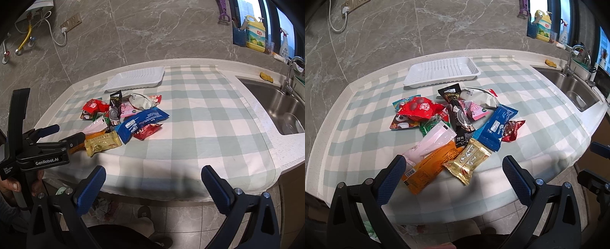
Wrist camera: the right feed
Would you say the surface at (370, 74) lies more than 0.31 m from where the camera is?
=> yes
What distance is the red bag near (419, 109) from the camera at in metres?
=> 0.23
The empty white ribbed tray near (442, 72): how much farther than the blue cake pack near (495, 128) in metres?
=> 0.24
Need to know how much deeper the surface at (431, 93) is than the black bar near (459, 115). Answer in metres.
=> 0.12
